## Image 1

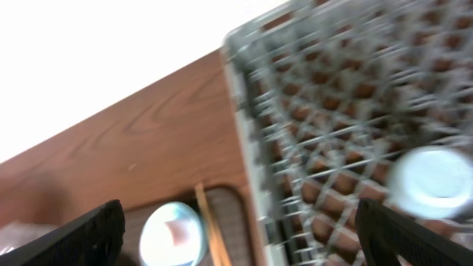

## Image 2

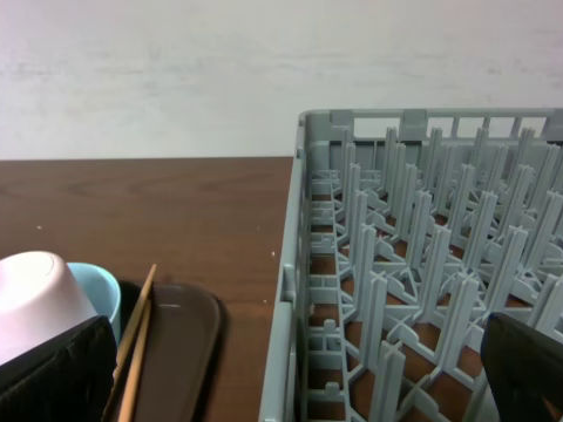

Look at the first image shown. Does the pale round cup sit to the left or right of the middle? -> right
